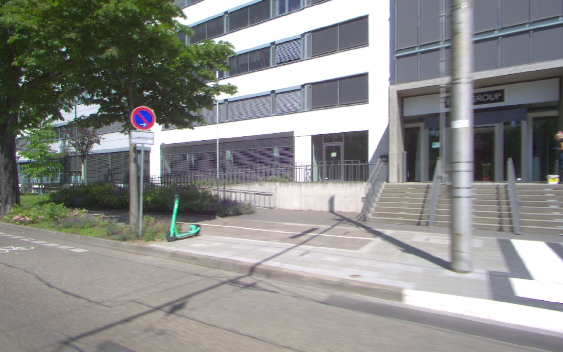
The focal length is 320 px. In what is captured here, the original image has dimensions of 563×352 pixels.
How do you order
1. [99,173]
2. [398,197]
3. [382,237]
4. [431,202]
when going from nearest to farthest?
[431,202]
[382,237]
[398,197]
[99,173]

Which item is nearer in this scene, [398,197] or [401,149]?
[398,197]

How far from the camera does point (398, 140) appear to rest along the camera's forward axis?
18.9m

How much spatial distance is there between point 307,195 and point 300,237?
6590mm

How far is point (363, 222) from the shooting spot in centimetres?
1088

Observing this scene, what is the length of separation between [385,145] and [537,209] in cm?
639

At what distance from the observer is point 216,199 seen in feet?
47.7

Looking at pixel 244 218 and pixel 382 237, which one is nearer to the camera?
pixel 382 237

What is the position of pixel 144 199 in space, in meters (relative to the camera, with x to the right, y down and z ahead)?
(-6.90, 1.13, 15.76)

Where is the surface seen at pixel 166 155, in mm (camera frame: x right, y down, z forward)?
(-10200, -1714, 28016)

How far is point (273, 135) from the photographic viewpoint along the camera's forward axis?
67.9 feet

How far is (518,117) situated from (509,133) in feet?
6.78

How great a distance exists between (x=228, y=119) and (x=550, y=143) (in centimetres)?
1796

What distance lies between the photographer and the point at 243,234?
9089 millimetres

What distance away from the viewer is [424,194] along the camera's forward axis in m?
5.43

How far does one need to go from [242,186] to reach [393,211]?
8.37 metres

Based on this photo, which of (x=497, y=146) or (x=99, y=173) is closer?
(x=497, y=146)

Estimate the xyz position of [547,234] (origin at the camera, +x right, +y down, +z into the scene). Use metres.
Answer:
(7.04, 1.50, 8.55)

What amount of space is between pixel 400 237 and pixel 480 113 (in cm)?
939

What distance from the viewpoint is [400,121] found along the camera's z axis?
16351mm

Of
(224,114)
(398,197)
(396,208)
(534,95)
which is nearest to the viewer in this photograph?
(396,208)

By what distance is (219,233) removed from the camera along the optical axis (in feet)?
30.2

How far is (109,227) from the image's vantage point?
9402 millimetres
